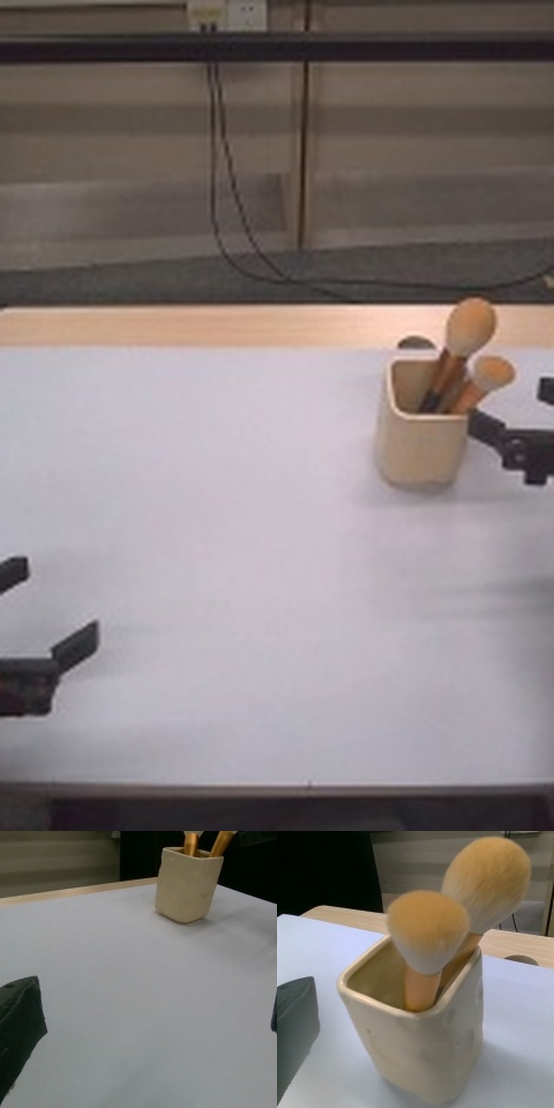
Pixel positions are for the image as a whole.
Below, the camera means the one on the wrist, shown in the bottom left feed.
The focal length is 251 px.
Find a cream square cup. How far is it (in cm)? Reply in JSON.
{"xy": [187, 884], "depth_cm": 39.1}
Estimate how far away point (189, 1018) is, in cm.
24.7
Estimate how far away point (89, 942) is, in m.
0.350
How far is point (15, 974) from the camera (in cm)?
27.3
